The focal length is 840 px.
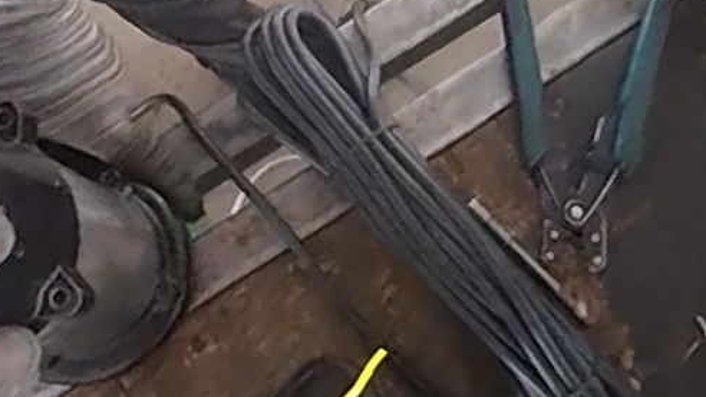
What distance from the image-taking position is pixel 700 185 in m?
0.51

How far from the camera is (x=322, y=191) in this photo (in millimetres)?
523

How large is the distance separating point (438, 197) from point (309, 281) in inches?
3.85

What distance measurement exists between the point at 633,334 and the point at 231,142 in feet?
0.88

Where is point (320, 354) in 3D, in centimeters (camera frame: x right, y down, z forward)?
(-1.8, 8.9, 50.5)

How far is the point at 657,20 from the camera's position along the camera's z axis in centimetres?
51.9

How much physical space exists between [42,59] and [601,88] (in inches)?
13.21

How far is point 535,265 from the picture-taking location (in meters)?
0.51

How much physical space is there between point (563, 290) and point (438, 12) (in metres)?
0.19

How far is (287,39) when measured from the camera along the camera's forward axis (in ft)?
1.59

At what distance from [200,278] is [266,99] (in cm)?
11.6

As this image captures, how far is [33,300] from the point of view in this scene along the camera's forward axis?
31.2 centimetres

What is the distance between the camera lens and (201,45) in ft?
3.58

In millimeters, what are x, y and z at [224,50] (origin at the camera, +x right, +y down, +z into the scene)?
(-173, -203, 1127)

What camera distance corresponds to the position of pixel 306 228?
50.7 cm

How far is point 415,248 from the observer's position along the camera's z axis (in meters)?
0.47

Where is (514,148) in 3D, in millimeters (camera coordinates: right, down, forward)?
(101, -32, 517)

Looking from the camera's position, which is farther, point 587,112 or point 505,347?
point 587,112

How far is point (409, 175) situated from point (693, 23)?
0.714 feet
